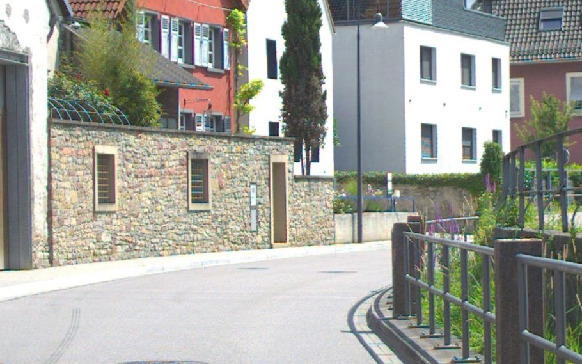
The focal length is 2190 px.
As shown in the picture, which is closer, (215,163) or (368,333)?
(368,333)

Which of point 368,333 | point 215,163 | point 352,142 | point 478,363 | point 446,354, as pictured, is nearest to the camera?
point 478,363

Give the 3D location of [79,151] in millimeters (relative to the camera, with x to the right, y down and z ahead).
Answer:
(-4302, -609, 44622)

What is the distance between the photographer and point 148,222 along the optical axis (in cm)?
4858

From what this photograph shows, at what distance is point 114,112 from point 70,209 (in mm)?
5862

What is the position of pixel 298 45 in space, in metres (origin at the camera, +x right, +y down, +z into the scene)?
(0.23, -4.07, 65.62)

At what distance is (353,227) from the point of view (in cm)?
6164

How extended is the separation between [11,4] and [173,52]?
32.3ft

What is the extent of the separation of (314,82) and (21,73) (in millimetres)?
18725

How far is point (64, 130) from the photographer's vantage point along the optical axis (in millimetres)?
44012

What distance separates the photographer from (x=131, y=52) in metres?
50.3

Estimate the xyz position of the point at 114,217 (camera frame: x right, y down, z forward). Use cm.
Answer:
(-375, 74, 4657)

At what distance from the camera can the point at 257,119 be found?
6318 cm

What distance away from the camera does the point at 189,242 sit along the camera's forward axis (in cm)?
5087

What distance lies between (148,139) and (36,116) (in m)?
5.91

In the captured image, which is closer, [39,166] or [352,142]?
[39,166]

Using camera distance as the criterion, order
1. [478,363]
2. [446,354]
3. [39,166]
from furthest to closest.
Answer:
[39,166]
[446,354]
[478,363]

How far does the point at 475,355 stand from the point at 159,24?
3174cm

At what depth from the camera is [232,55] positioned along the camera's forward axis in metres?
61.3

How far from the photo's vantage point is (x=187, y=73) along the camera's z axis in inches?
2096

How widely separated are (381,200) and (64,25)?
2219 centimetres

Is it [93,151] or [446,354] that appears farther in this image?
[93,151]

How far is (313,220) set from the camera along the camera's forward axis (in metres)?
58.6
